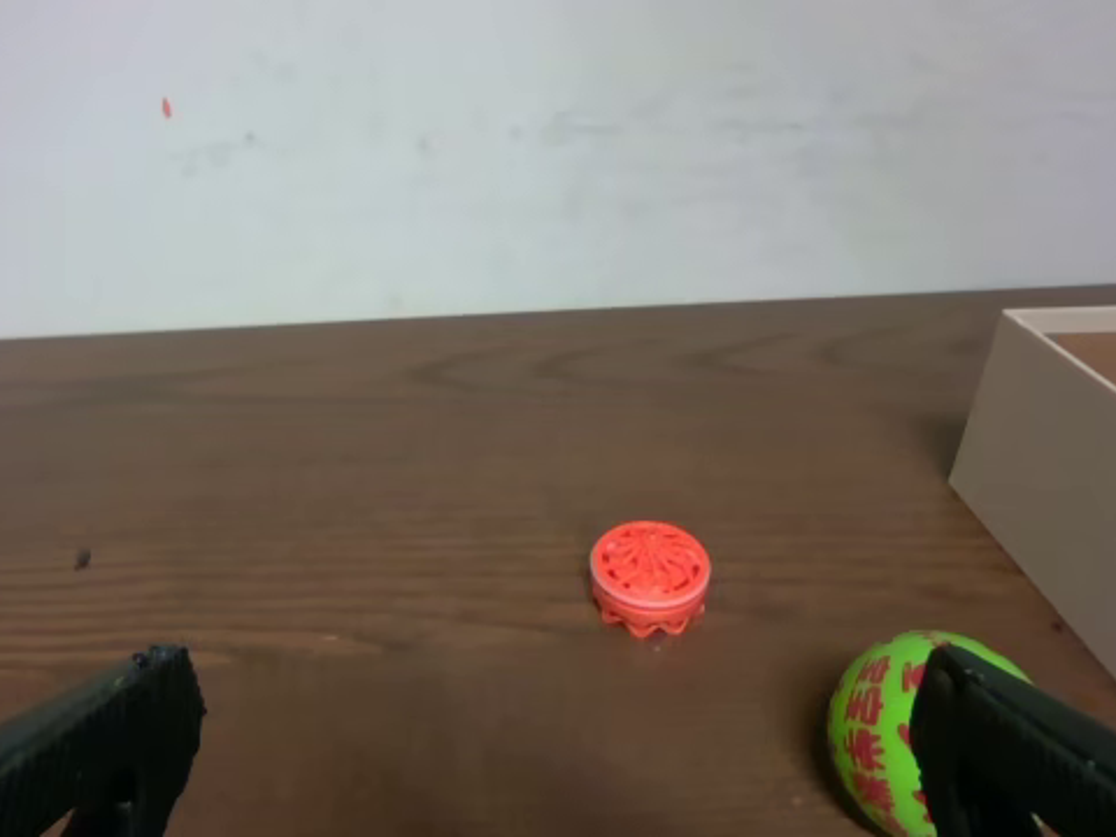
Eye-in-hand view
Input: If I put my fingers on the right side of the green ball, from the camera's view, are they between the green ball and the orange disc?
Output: no
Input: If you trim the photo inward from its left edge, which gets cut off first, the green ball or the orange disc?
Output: the orange disc
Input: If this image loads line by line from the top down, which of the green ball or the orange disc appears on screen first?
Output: the orange disc
